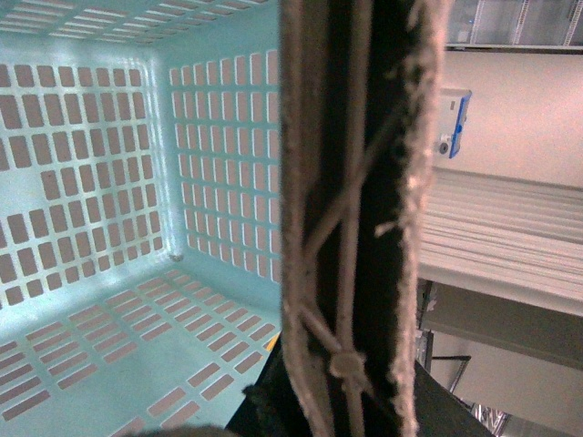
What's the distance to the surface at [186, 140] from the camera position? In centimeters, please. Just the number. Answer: 31.7
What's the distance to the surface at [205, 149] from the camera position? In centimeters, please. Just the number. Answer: 30.8
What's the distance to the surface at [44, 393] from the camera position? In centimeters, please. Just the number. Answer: 23.6
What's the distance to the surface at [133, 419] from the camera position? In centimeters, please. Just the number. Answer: 22.5
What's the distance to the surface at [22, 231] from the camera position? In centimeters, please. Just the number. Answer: 26.8
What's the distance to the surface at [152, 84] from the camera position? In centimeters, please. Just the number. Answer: 30.9
